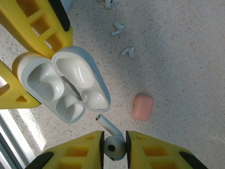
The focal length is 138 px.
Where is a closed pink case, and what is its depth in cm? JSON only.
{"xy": [142, 106], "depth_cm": 30.8}
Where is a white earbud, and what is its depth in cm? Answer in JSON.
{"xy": [109, 129], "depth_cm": 9.5}
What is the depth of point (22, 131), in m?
0.259
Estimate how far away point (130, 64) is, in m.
0.312
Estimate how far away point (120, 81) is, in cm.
30.8
